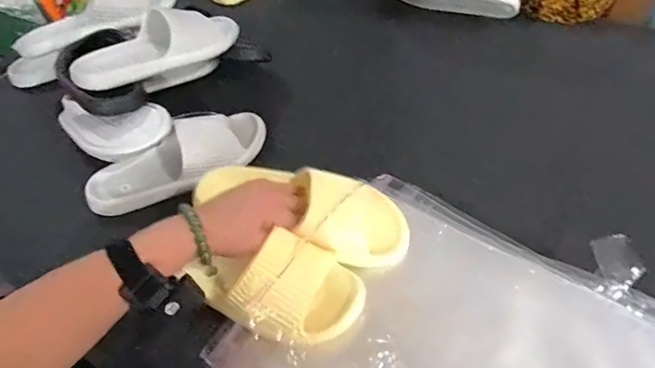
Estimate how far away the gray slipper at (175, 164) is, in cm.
65.0
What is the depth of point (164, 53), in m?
0.66
